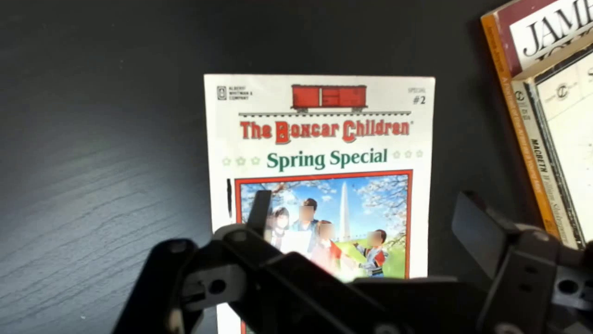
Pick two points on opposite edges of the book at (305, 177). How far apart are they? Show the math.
Physical span ≈ 14.1 cm
Edge pixels: (209, 177), (430, 179)
Span in pixels = √((430 - 209)² + (179 - 177)²) = 221 px
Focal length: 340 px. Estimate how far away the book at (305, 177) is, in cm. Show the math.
Depth = focal length · physical span / span in pixels = 340 · 14.1 / 221 = 21.7 cm
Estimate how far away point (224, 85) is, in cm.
18.5
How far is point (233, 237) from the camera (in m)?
0.114
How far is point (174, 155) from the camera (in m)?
0.187
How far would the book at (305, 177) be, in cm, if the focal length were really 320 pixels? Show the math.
Depth = focal length · physical span / span in pixels = 320 · 14.1 / 221 = 20.4 cm
